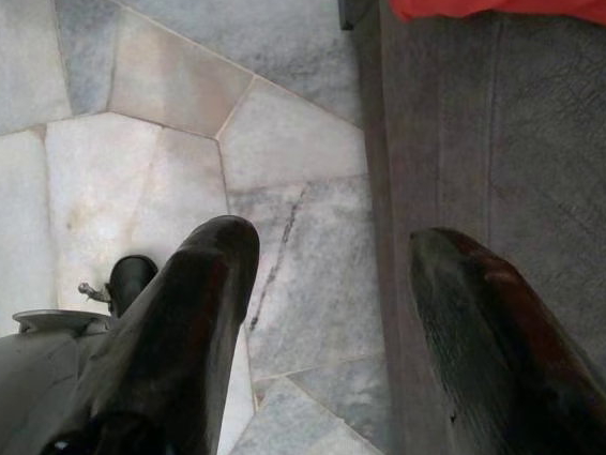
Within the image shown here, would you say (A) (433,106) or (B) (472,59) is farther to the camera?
(A) (433,106)

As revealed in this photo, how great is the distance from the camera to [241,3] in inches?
25.37

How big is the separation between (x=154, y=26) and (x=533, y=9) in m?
0.563

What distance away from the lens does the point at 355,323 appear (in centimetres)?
71.4

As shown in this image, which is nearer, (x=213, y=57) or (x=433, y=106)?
(x=433, y=106)

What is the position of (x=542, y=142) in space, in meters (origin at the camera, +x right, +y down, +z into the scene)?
(0.148, -0.052, 0.266)

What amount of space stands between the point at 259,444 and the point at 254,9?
676 mm

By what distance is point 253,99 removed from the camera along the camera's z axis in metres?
0.656

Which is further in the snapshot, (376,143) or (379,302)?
(379,302)

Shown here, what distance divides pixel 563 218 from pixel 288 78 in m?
0.492

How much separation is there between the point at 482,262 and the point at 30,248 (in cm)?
67.8

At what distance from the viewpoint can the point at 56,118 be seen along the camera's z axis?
0.610 meters

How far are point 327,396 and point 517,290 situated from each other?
69.2 centimetres

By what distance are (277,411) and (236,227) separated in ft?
2.196

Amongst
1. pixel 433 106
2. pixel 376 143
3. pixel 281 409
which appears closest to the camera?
pixel 433 106

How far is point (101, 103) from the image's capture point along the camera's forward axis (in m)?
0.617

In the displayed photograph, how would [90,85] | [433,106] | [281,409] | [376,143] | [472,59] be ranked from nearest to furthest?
[472,59], [433,106], [376,143], [90,85], [281,409]

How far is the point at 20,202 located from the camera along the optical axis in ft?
1.991

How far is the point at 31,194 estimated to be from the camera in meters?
0.608

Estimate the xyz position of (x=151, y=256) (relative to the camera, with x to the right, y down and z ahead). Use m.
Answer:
(-0.223, 0.042, 0.639)

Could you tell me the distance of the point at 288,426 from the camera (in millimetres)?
699

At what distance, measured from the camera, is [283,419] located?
69.7 cm

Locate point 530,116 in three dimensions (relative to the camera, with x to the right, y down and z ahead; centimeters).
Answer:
(14.2, -6.9, 26.6)
